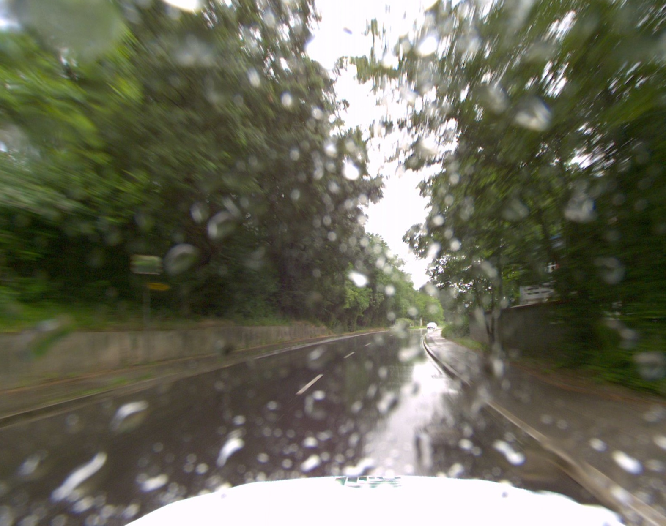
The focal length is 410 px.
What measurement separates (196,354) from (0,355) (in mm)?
8391

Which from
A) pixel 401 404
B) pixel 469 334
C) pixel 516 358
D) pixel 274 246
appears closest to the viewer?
pixel 401 404

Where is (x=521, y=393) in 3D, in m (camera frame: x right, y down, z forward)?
(3.76, 2.55, 7.61)

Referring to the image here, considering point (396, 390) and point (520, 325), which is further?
point (520, 325)

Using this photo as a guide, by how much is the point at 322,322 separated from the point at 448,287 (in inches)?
888

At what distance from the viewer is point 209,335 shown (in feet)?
58.7

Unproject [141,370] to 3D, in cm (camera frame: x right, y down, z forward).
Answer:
(-535, 303, 1166)

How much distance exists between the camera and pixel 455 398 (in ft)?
25.1

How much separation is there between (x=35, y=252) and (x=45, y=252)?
27 centimetres

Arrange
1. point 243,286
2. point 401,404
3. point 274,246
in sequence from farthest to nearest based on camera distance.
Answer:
point 274,246, point 243,286, point 401,404

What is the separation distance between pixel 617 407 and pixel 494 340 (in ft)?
35.2

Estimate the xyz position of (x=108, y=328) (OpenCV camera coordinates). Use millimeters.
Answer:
(-6231, 1851, 11860)

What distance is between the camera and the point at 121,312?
13.7 m

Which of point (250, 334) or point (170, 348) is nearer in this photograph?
point (170, 348)

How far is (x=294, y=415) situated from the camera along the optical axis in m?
6.48

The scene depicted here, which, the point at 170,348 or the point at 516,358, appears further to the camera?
the point at 170,348

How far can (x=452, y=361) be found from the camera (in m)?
13.5

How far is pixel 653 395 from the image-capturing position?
6.83 meters

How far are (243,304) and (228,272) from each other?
22.4 feet

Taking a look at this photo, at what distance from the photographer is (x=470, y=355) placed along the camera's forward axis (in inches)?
591

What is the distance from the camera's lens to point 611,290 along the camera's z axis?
8.26 meters

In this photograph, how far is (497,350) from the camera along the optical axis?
15.9 metres

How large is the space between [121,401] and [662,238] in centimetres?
1057
